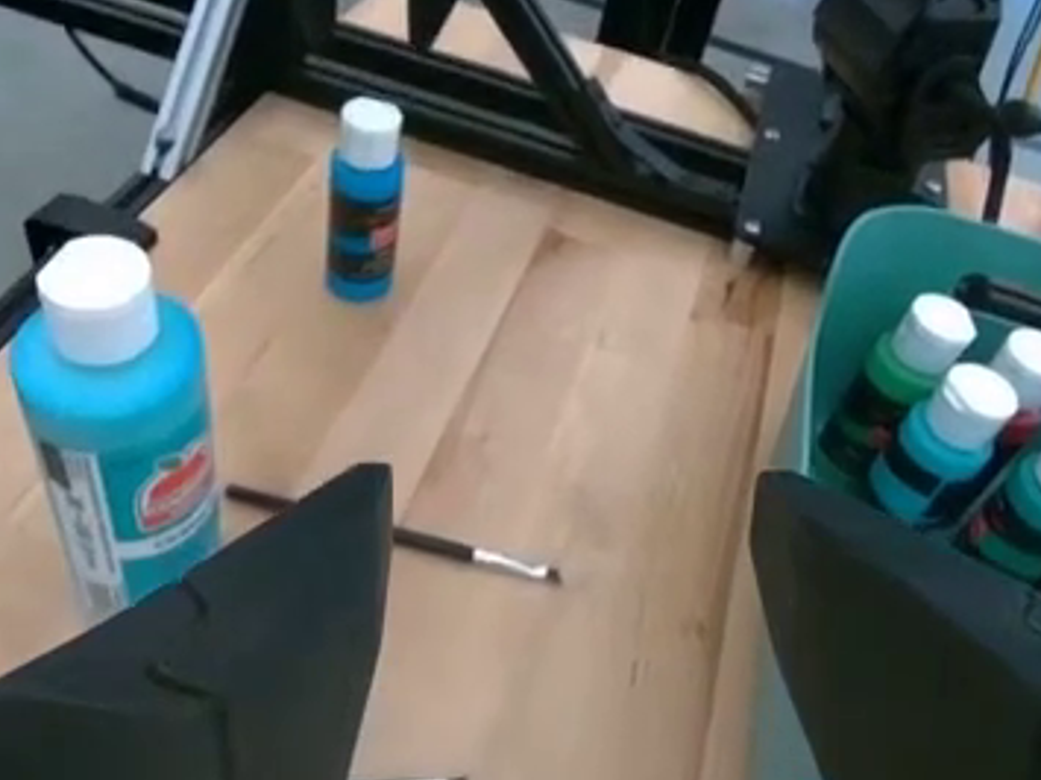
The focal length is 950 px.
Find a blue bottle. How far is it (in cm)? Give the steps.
Location: (109, 347)
Edges: (35, 445), (206, 394)
Size in pixels = sqrt((206 - 35)^2 + (445 - 394)^2) = 178 px
Physical size ≈ 4.6 cm
Distance from the camera = focal length * physical size / size in pixels = 950 * 4.6 / 178 = 24.6 cm
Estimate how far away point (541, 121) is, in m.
0.589
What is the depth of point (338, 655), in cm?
8.1
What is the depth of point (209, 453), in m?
0.288
